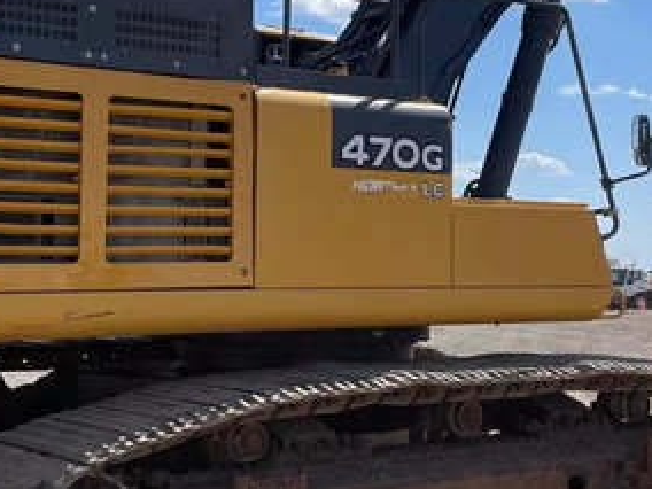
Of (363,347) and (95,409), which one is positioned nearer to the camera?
(95,409)

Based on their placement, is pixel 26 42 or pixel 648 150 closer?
pixel 26 42

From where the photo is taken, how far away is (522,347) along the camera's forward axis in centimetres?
1897

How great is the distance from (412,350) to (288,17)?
191cm

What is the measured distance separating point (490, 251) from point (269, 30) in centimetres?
183

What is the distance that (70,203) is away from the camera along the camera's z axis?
5.00 metres

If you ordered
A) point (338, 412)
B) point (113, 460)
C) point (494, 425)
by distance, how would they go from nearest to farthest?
point (113, 460) → point (338, 412) → point (494, 425)

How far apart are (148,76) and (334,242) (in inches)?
44.3

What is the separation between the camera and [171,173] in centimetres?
522

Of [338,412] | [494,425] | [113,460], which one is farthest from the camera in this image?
[494,425]

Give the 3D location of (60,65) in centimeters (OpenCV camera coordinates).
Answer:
(-108, -73, 502)

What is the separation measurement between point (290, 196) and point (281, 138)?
0.26 meters

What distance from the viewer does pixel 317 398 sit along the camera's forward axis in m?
5.27

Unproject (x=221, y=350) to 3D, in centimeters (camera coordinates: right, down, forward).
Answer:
(-50, 50, 596)

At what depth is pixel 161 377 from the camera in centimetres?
619

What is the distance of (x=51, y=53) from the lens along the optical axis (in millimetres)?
5023

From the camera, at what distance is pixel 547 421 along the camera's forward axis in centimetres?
669

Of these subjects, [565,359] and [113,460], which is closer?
[113,460]

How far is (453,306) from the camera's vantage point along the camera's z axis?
236 inches

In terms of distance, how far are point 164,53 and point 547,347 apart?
558 inches

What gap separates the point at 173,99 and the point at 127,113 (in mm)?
211

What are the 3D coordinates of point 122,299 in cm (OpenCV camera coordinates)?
(-83, 22, 510)

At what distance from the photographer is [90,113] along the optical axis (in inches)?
199
